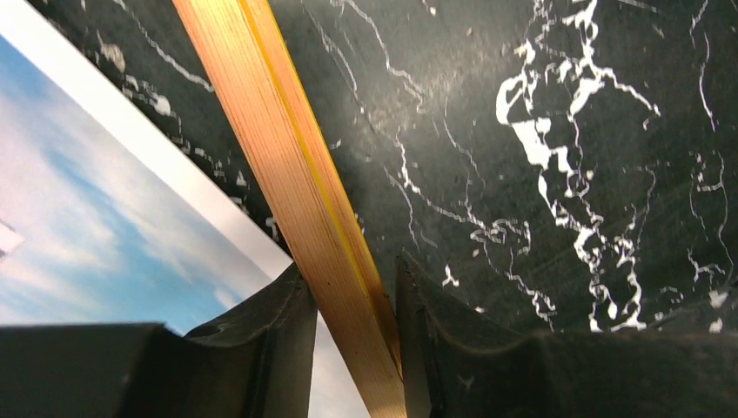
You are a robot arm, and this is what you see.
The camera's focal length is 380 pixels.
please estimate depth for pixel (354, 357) Pixel (354, 357) sits about 4.8 in away.
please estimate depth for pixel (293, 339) Pixel (293, 339) sits about 3.6 in away.
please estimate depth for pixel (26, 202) Pixel (26, 202) sits about 5.9 in away.
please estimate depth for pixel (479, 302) Pixel (479, 302) sits about 8.8 in away.
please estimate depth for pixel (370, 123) Pixel (370, 123) sits about 6.5 in away.
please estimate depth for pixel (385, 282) Pixel (385, 282) sits about 8.0 in away.
